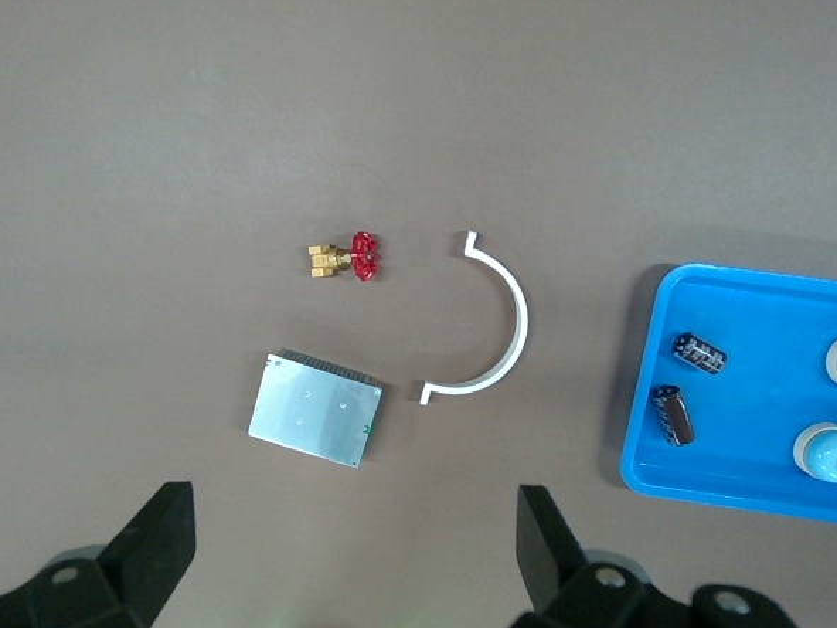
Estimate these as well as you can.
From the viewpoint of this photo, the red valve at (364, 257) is 57.2 centimetres away.
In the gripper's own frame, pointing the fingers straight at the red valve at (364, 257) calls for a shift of 1.7 centimetres left and 7.7 centimetres up.
